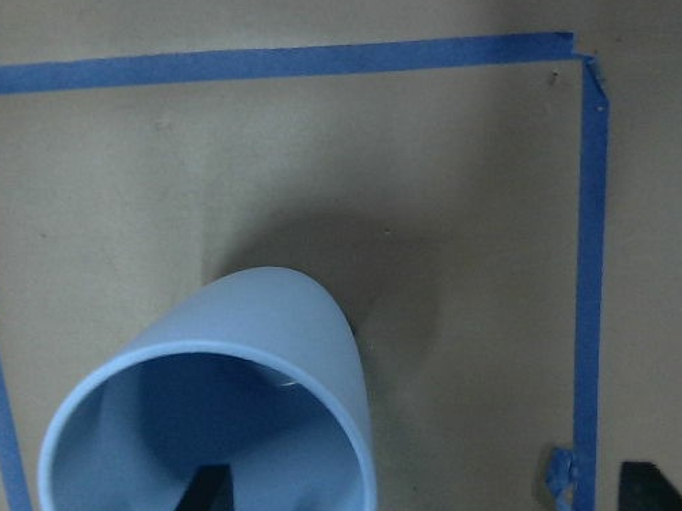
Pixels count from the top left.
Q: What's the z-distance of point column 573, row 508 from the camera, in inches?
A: 10.4in from the camera.
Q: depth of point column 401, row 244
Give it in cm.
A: Roughly 23.7cm.
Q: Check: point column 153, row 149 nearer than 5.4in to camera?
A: No
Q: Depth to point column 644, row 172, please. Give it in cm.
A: Somewhere near 22.4cm.
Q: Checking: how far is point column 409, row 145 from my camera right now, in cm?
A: Roughly 22.6cm from the viewpoint.
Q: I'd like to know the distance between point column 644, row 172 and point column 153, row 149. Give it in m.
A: It's about 0.179m.
